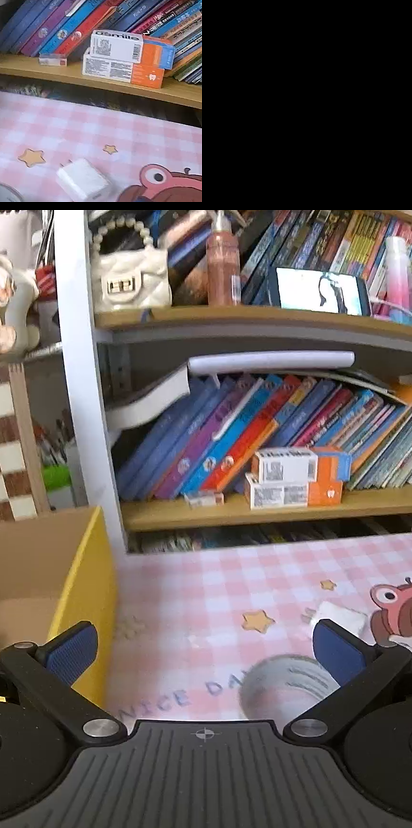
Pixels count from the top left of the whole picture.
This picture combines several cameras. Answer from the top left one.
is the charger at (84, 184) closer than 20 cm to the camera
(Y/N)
N

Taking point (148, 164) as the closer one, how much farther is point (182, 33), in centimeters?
My estimate is 11.5 cm.

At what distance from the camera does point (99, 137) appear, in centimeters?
Estimated at 38.7 cm.

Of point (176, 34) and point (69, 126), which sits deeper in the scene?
It's point (176, 34).

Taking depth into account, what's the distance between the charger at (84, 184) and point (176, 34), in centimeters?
Just about 33.4 cm.

